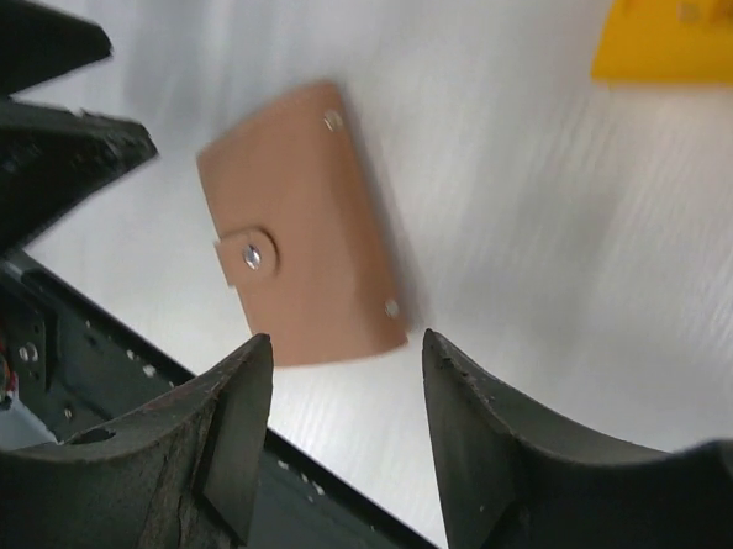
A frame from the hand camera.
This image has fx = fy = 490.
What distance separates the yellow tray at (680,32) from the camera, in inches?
3.8

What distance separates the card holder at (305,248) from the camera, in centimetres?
19.5

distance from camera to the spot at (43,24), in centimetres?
19.6

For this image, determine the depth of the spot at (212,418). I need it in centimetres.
8.4

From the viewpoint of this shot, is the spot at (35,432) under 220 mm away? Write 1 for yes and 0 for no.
0

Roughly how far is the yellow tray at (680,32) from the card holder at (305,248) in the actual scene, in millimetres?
137

